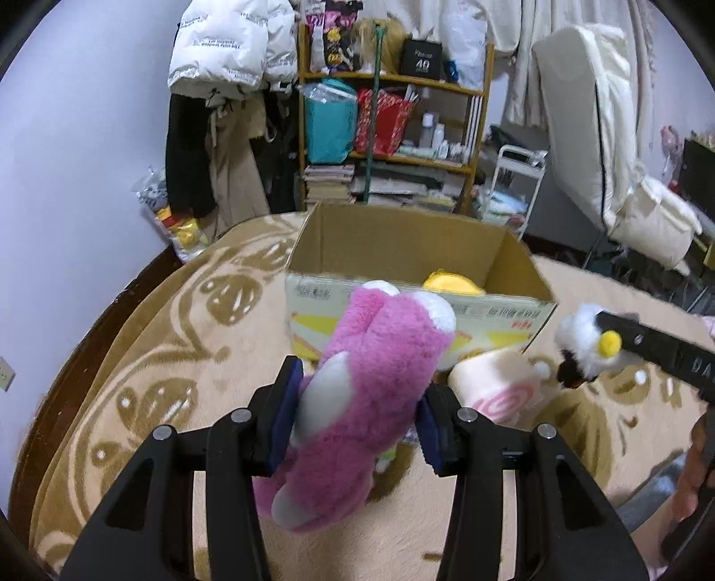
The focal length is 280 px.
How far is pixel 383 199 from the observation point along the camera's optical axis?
1.086 meters

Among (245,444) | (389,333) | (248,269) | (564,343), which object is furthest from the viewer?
(248,269)

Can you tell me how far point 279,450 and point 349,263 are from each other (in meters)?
0.302

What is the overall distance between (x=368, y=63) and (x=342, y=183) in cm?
50.8

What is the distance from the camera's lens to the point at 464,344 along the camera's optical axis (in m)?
0.238

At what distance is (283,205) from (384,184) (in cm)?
44.1

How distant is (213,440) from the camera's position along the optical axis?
6.2 centimetres

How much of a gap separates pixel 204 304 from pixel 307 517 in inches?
13.30

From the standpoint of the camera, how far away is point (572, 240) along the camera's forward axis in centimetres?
124.0

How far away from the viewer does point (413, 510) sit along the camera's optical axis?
0.568 ft

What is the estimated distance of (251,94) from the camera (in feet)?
2.554

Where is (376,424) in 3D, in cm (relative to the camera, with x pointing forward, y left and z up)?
(8.1, -0.7, -4.3)

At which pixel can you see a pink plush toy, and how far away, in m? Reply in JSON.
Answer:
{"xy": [380, 371], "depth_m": 0.082}

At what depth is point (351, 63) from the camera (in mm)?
766

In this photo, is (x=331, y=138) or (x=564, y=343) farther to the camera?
(x=331, y=138)

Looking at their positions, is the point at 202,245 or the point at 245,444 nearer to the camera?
the point at 245,444

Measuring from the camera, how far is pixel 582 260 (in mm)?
1194

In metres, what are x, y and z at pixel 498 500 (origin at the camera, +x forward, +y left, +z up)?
(0.043, -0.033, -0.047)
